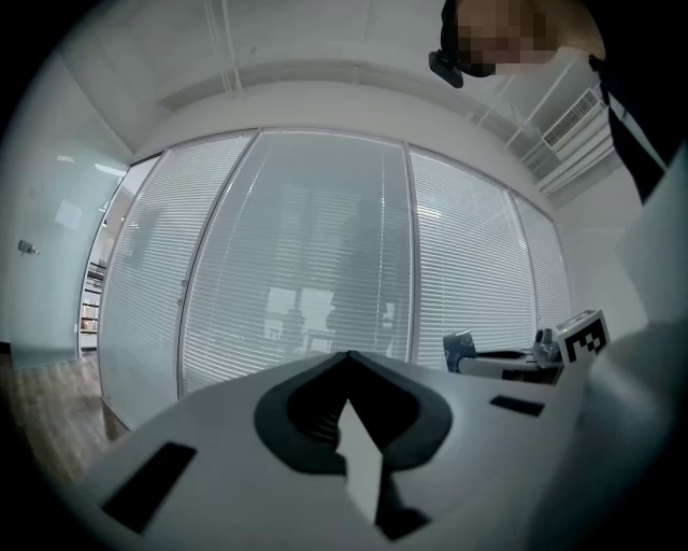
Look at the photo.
Is the point at column 340, row 328 at a shallower depth than the point at column 433, row 177? Write 1 for yes and 0 for no.

1

does the point at column 412, row 189 sit further than 2000 mm away from the lens
Write 1 for yes and 0 for no.

0

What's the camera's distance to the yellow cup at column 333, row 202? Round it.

can't see any yellow cup

